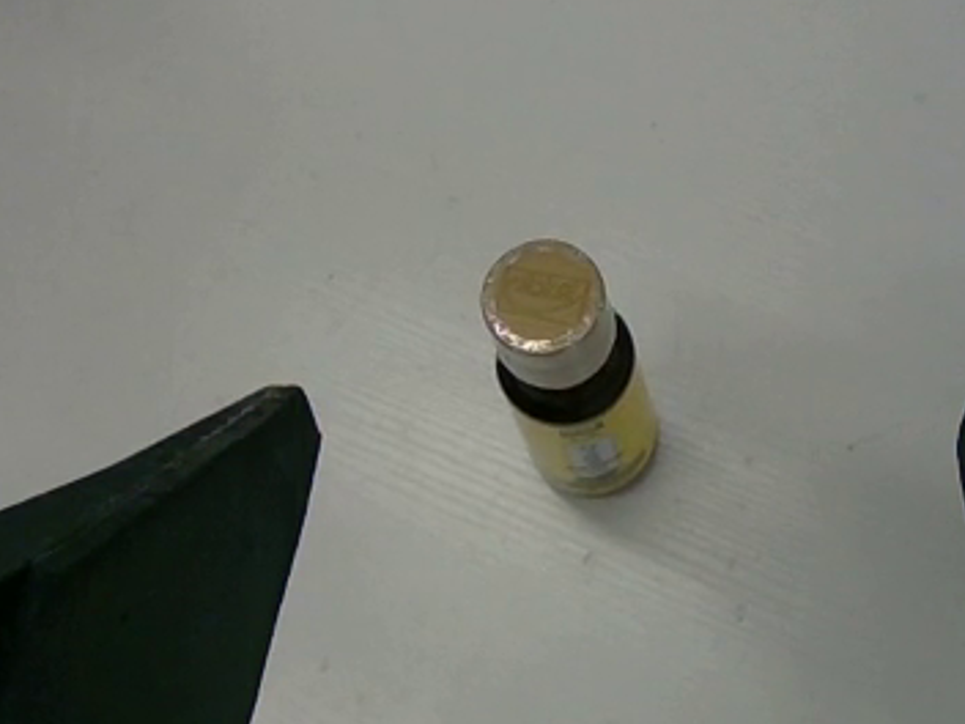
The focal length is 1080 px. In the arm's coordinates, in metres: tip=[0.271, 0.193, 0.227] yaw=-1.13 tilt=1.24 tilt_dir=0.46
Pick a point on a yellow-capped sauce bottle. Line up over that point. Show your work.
Yellow-capped sauce bottle: pixel (568, 366)
Spot straight below the gripper: (669, 577)
Gap right in the picture ≈ -0.019 m
Gap up in the picture ≈ 0.032 m
Picture right, in the arm's axes = (cos(yaw), sin(yaw)) = (cos(-1.13), sin(-1.13)) = (0.427, -0.904)
Picture up, in the arm's axes = (-sin(yaw), cos(yaw)) = (0.904, 0.427)
Move = gap right · picture right + gap up · picture up = -0.019 · (0.427, -0.904) + 0.032 · (0.904, 0.427) = (0.021, 0.031) m
Target = tip + move = (0.271, 0.193) + (0.021, 0.031) = (0.292, 0.224) m
Length of the move = √(0.021² + 0.031²) = 0.037 m
Lined up before moving (within 0.02 m)? 0.037 ≥ 0.02, so no
